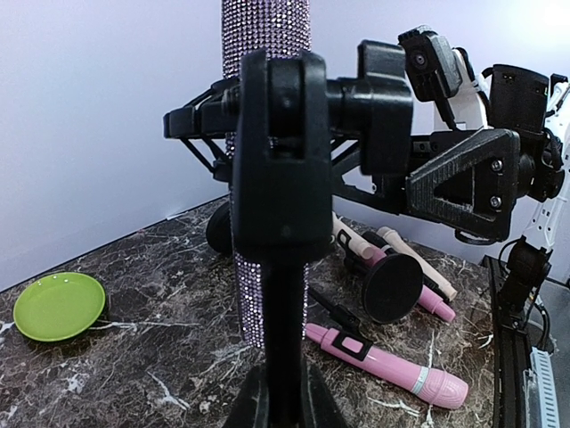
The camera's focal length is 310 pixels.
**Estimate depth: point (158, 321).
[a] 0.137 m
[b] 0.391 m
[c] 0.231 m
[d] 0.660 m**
b

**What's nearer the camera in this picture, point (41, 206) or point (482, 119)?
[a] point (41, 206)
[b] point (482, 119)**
b

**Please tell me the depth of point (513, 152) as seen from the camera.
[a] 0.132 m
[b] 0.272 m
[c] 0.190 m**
a

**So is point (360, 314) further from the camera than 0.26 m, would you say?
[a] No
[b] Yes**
b

